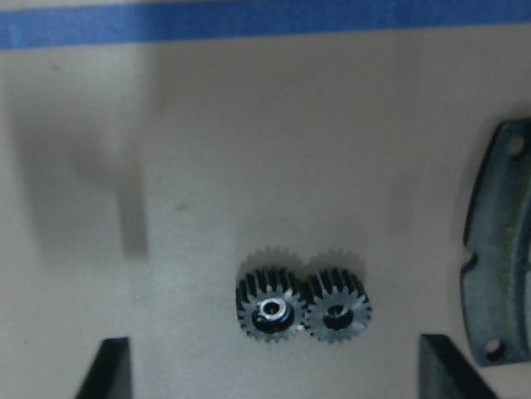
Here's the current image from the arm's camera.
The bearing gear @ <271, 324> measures 0.021 metres across.
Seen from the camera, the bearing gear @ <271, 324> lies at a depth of 0.178 metres.
